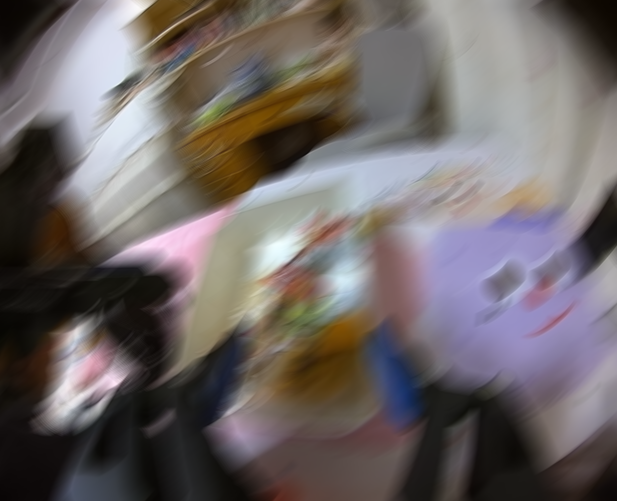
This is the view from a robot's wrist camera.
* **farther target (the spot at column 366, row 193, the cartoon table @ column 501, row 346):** The spot at column 366, row 193.
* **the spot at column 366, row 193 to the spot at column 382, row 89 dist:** 22.9 inches.
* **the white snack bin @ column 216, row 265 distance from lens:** 14.7 inches.
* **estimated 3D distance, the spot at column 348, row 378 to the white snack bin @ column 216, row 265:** 11.0 inches.
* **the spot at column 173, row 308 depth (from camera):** 25.0 inches.
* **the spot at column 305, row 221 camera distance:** 14.0 inches.
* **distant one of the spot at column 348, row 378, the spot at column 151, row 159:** The spot at column 151, row 159.
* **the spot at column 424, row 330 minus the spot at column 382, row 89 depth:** -15.7 inches.
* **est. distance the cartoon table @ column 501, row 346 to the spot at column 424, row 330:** 4.3 inches.
